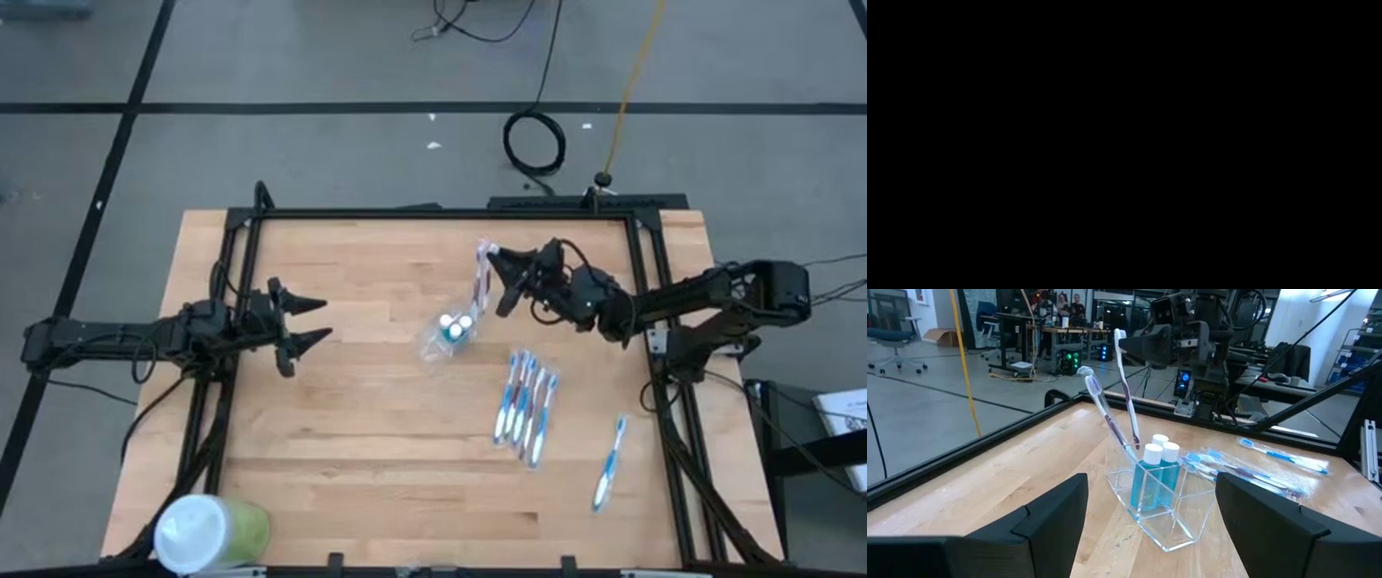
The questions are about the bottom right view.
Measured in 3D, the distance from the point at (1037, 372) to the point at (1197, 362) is 4.00 metres.
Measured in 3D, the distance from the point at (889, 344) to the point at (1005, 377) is 1.26 metres.
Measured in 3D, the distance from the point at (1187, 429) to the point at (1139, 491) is 0.37 metres.
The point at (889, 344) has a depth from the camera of 2.98 metres.
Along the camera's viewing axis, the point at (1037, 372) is 3.97 metres out.
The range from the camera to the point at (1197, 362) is 0.36 metres.
